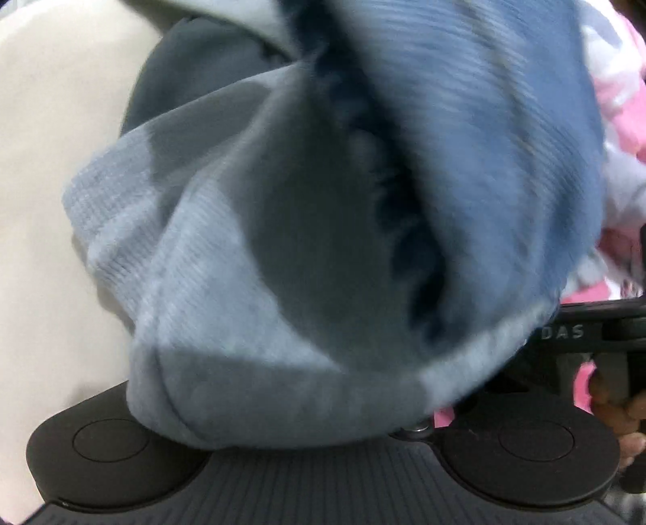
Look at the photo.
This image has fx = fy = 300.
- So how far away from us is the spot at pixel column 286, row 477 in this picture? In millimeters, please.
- ~48mm
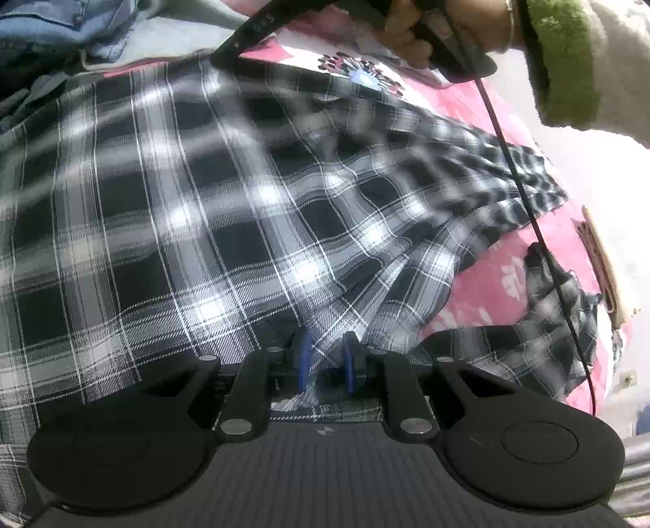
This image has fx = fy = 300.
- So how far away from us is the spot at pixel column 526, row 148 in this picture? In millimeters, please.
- ~506mm
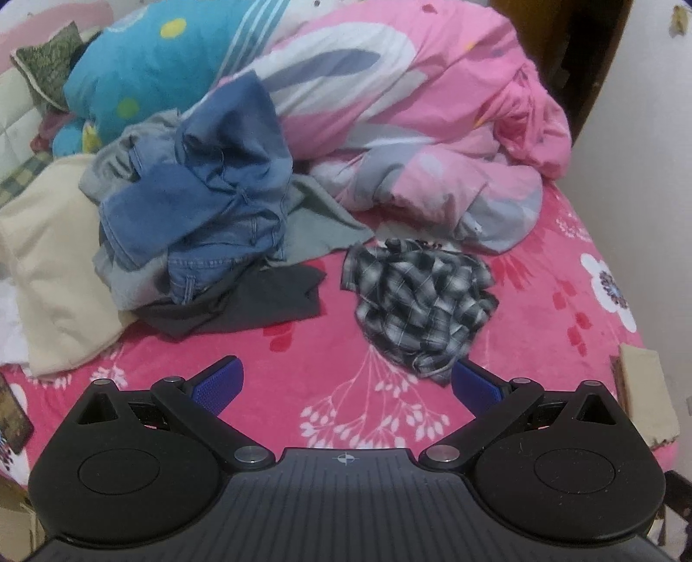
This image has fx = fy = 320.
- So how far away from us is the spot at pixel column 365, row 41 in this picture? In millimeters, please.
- ~501mm
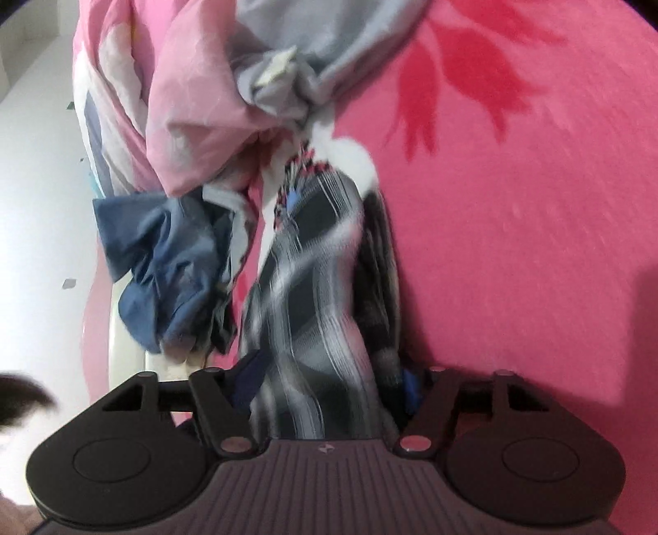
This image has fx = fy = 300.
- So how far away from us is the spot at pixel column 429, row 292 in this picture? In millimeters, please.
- ~132mm
